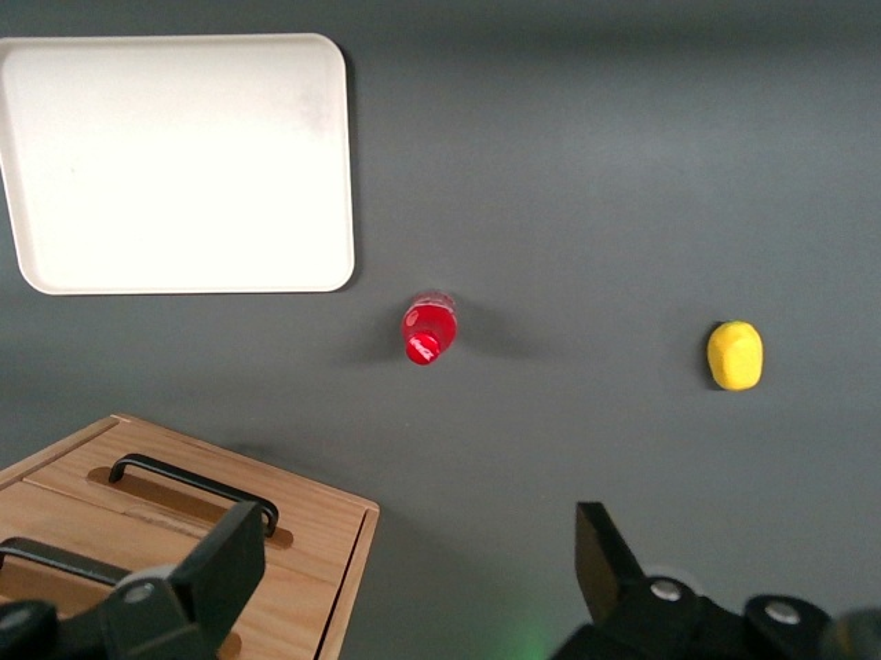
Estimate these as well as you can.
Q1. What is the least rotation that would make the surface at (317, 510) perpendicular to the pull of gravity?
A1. 89 degrees.

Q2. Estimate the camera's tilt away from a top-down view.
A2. 12 degrees.

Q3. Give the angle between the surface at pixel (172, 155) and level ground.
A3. 0 degrees.

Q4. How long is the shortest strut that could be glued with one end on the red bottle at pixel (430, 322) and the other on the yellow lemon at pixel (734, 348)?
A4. 11.6 inches.

